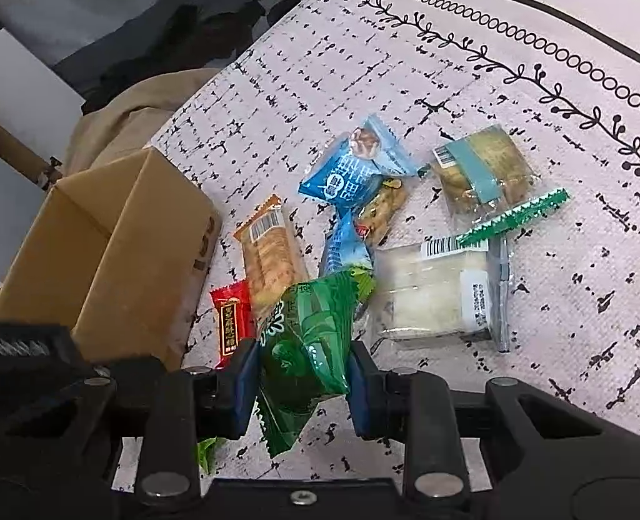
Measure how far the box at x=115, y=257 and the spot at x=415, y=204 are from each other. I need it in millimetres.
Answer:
About 193 millimetres
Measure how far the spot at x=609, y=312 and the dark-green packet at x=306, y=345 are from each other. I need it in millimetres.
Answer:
About 150 millimetres
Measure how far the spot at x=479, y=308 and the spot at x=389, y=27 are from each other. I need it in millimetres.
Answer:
About 302 millimetres
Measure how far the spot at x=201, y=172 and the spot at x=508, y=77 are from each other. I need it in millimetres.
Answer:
About 298 millimetres
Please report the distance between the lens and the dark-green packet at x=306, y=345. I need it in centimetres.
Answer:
About 13.0 centimetres
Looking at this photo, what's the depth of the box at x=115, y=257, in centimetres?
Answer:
About 28.1 centimetres
